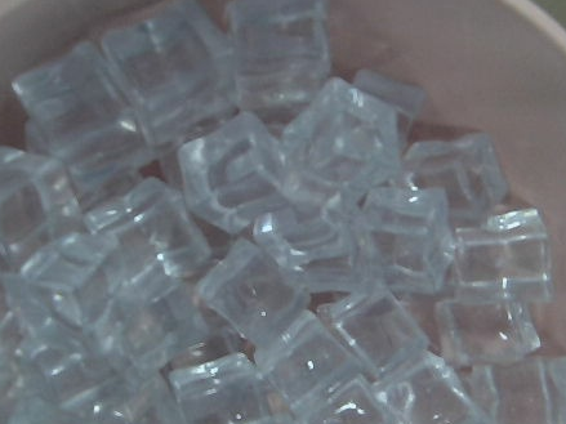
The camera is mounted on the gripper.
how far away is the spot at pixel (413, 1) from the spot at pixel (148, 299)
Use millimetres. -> approximately 97 mm
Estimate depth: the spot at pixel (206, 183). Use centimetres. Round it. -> approximately 15 cm
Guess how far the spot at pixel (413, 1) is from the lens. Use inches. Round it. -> approximately 5 in
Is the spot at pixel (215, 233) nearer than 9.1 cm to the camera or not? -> no
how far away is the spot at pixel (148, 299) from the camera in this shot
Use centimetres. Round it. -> approximately 16 cm
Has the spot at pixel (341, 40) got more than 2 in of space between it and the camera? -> yes
